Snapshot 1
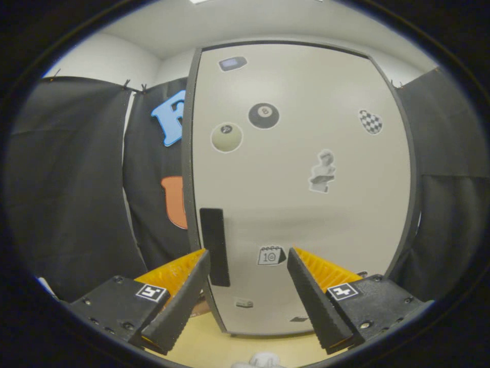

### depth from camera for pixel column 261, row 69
21.4 cm.

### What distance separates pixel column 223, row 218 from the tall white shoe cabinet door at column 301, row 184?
12.2 cm.

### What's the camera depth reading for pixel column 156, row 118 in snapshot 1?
91.0 cm.

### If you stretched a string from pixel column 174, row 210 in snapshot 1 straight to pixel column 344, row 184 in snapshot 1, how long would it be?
86.4 cm.

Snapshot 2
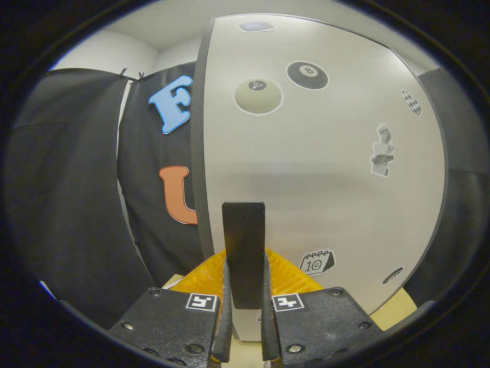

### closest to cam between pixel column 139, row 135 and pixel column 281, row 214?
Pixel column 281, row 214.

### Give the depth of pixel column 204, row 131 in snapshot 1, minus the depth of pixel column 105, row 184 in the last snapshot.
-46.3 cm.

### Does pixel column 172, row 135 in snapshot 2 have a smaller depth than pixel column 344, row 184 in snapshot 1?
No.

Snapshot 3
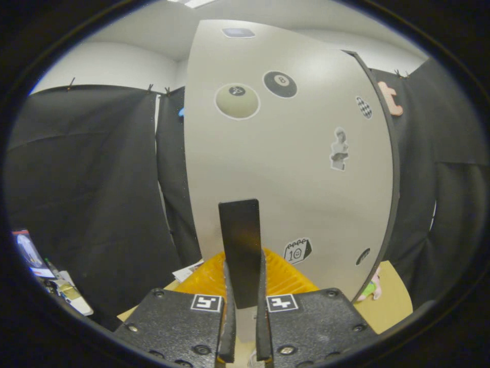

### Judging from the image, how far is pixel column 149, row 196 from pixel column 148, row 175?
16.9 cm.

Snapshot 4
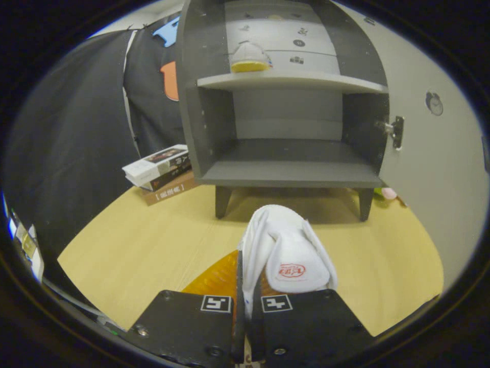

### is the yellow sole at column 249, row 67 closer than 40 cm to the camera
Yes.

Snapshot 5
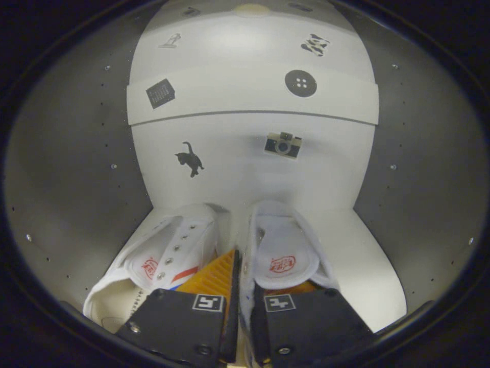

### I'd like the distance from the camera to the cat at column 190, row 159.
21.1 cm.

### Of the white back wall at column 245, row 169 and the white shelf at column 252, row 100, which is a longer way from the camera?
The white back wall.

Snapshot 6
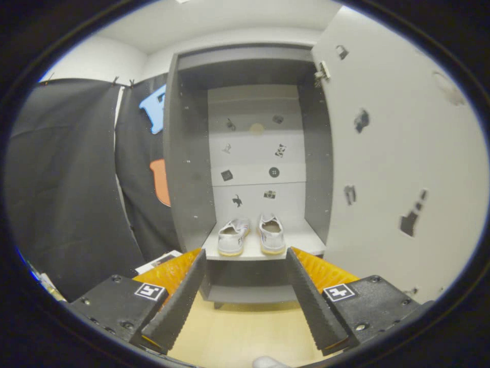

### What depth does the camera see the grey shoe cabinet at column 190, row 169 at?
42.6 cm.

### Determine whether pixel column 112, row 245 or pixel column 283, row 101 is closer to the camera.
Pixel column 283, row 101.

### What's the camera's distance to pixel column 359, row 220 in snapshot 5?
21.5 cm.

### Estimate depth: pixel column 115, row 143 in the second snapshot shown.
75.6 cm.

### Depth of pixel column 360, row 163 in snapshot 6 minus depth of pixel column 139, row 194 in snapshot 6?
-61.6 cm.

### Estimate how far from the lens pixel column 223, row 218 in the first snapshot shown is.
23.7 cm.

